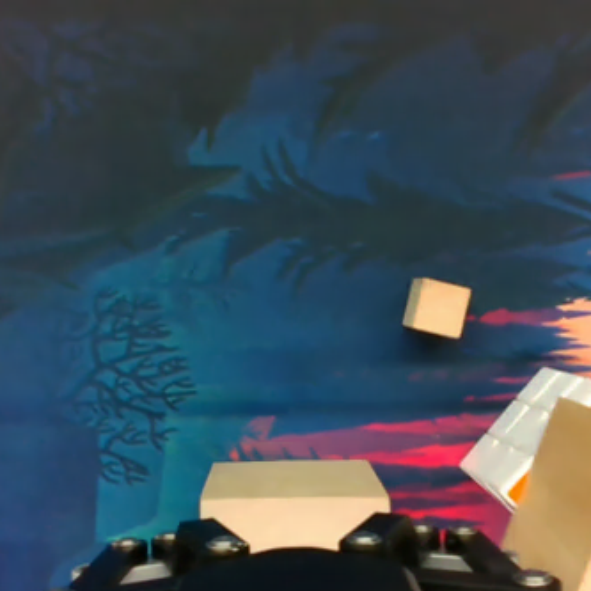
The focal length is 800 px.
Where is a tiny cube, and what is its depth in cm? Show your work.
Location: (437, 300)
Edge pixels: (409, 301), (466, 314)
Span in the image = √((466 − 409)² + (314 − 301)²) = 58 px
Physical span ≈ 2.3 cm
Depth = focal length × physical span / span in the image = 800 × 2.3 / 58 = 31.7 cm
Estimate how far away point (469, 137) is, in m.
0.334
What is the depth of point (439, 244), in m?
0.335
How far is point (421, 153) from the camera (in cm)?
33.3
